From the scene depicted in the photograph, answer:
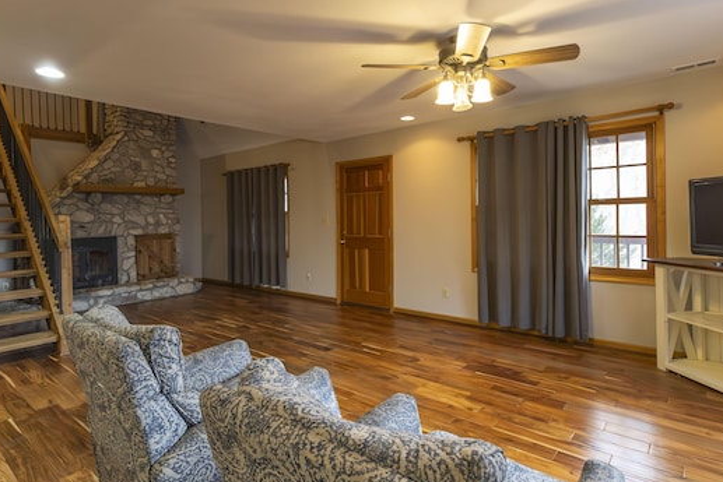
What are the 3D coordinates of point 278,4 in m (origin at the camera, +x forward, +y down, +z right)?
(2.05, -1.23, -0.43)

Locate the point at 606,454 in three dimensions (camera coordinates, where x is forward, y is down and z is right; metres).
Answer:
(2.17, 1.10, 1.27)

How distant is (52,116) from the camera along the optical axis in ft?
20.6

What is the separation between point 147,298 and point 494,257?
5.04m

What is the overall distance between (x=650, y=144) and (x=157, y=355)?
159 inches

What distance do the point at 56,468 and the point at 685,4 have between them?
406 centimetres

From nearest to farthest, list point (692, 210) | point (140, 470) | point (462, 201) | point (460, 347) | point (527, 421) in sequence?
1. point (140, 470)
2. point (527, 421)
3. point (692, 210)
4. point (460, 347)
5. point (462, 201)

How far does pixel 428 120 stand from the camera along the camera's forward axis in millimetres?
4746

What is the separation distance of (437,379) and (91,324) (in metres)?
2.38

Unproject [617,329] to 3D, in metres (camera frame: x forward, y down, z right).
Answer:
(3.74, 0.79, 2.32)

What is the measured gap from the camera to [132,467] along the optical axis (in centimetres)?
140

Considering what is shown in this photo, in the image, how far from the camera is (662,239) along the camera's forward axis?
347 cm

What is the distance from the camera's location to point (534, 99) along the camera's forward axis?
389 centimetres

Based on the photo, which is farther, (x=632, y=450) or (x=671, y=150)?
(x=671, y=150)

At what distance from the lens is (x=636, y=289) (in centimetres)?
362

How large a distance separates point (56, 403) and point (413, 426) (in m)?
2.71

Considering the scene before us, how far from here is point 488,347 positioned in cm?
388

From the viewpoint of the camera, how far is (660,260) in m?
3.15

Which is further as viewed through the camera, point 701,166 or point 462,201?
point 462,201

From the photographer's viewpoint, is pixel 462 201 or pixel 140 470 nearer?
pixel 140 470

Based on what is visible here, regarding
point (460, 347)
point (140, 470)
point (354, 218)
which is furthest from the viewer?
point (354, 218)

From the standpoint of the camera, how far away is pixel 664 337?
127 inches

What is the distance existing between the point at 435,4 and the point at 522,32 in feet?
2.22
